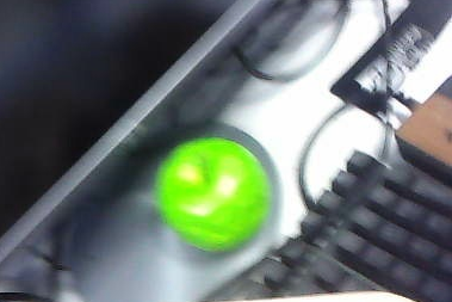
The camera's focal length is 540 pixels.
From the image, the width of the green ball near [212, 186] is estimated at 3.3 inches.
